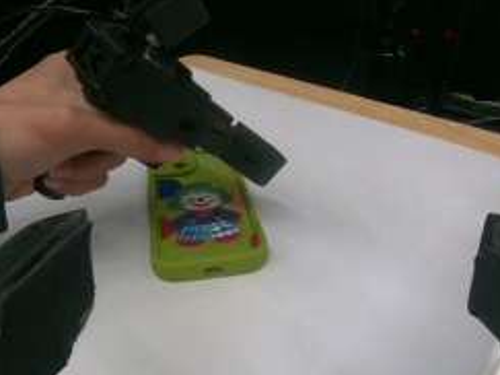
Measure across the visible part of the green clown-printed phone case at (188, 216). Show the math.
Physical span ≈ 7.6 cm
Opposite edges: (148, 221), (254, 208)
Apparent span = √((254 - 148)² + (221 - 208)²) = 107 px
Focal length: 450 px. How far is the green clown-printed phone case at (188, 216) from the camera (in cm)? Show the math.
Distance from the camera = focal length · physical span / apparent span = 450 · 7.6 / 107 = 32.0 cm
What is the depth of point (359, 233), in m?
0.316
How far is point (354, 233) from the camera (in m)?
0.316
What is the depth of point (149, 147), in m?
0.250
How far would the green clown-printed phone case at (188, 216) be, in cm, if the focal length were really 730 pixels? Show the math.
Distance from the camera = focal length · physical span / apparent span = 730 · 7.6 / 107 = 51.9 cm
